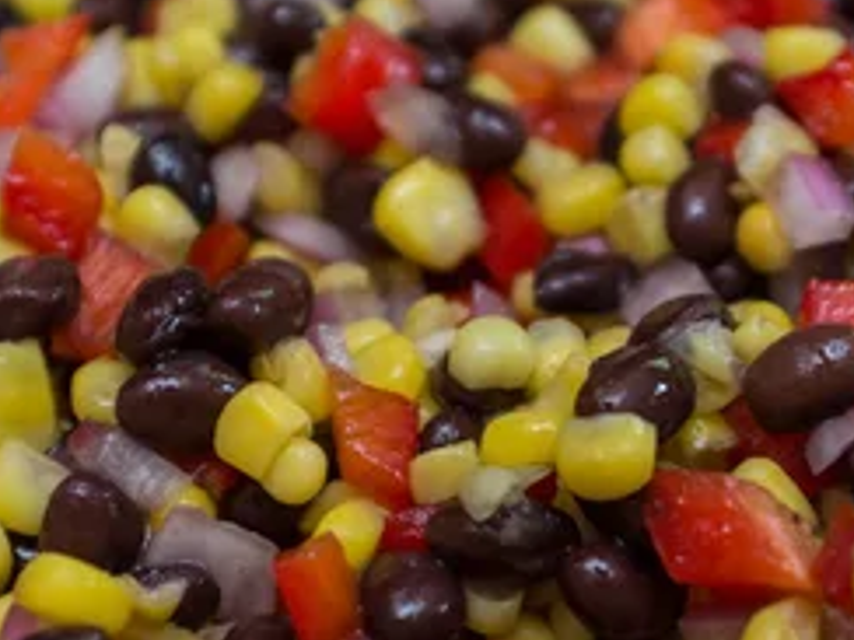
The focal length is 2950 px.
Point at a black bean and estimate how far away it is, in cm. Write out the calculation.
Position in the image: (502, 540)
Edge pixels: (428, 536), (575, 540)
Size in the image = √((575 - 428)² + (540 - 536)²) = 147 px
Actual size ≈ 1.2 cm
Depth = focal length · actual size / size in the image = 2950 · 1.2 / 147 = 24.1 cm
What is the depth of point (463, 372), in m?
0.253
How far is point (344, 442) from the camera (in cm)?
25.0
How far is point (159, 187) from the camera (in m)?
0.274
